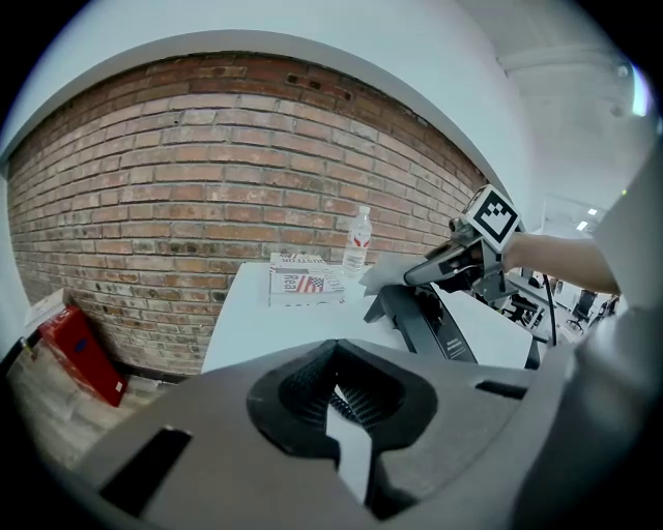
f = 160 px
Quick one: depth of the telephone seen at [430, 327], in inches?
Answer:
8.0 in.
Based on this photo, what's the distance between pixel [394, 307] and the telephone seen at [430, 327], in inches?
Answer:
2.5 in.
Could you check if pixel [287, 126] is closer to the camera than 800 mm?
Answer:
Yes.
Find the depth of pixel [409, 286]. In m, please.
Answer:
0.253 m.
